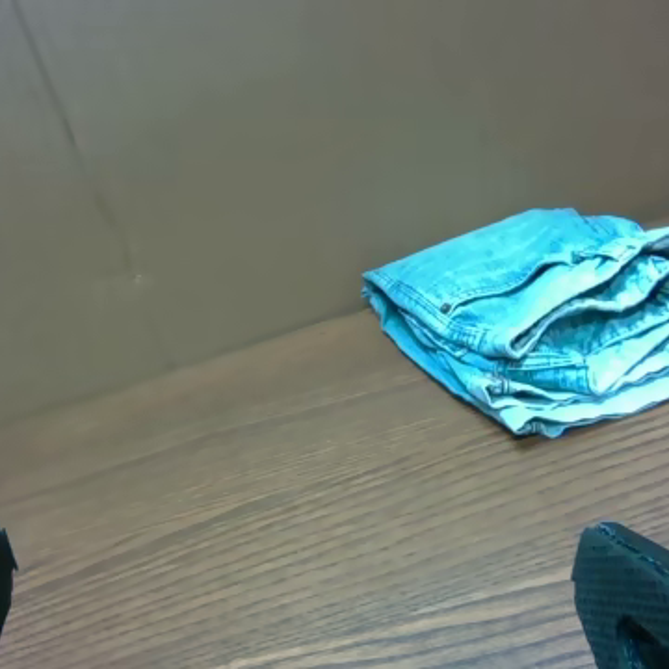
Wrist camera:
depth at the greyish-blue cloth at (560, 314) = 0.40 m
the greyish-blue cloth offset left or right of the fingertips = 0.18 m to the right
